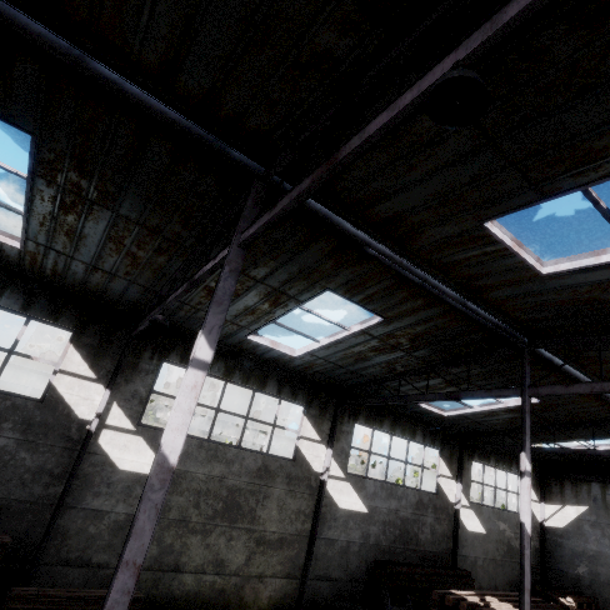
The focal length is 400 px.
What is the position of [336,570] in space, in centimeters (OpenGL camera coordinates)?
(122, -976, -1444)

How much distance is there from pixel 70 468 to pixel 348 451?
30.8ft

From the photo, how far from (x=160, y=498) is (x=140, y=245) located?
20.2 ft

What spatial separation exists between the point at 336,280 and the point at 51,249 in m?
6.90

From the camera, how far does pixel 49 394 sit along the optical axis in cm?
1129

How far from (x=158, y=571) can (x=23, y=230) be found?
9667mm

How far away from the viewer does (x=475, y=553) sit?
60.4 feet

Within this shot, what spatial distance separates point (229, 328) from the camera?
1263 centimetres

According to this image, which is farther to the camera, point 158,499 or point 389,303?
point 389,303

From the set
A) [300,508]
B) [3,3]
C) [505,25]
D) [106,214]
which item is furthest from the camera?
[300,508]

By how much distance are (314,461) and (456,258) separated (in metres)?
10.5

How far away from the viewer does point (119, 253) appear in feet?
32.3

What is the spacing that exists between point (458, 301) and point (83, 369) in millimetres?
10307

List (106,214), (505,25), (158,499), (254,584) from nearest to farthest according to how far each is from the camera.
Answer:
(505,25)
(158,499)
(106,214)
(254,584)

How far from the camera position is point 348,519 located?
49.8 ft

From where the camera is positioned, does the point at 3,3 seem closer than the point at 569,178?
No

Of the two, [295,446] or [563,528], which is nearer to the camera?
[295,446]

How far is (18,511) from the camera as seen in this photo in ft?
34.1

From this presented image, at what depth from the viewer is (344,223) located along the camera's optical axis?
7.42 m

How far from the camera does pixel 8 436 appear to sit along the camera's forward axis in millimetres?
10656

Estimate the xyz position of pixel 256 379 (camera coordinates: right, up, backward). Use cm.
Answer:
(-166, -268, -1452)

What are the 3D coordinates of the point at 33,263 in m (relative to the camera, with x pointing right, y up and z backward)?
(-6.93, 1.06, -11.02)

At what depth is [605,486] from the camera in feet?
65.1
